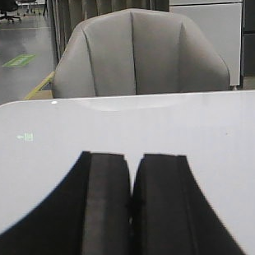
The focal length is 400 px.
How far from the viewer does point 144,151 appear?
64.2cm

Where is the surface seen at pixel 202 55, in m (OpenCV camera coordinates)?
(0.210, -0.201, 1.109)

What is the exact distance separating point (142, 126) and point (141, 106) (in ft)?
0.391

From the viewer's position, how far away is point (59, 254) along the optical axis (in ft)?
0.239

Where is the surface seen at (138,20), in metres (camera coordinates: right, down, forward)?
(0.033, -0.322, 1.187)

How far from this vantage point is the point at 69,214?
85 millimetres

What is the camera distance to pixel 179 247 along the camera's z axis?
79 millimetres

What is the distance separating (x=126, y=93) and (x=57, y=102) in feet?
1.075

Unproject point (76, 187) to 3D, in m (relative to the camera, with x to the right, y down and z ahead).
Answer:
(-0.012, 0.014, 0.097)

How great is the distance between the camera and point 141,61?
118.9 cm

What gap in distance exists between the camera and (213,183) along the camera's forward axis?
0.535 metres

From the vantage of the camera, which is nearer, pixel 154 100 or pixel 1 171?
pixel 1 171

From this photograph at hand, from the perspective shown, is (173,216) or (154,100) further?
(154,100)

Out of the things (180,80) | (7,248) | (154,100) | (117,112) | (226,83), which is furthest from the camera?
(180,80)

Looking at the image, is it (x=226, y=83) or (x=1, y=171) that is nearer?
(x=1, y=171)

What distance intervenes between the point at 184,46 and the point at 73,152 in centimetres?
60.7

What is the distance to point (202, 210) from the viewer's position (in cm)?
9.1

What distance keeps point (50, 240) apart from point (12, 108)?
84.3 centimetres

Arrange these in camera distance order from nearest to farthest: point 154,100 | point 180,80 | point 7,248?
point 7,248, point 154,100, point 180,80

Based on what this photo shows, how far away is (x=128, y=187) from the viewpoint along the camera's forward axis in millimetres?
103

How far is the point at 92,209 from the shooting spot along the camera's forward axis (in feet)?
0.300

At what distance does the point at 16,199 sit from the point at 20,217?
45 mm

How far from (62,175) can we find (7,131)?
230mm
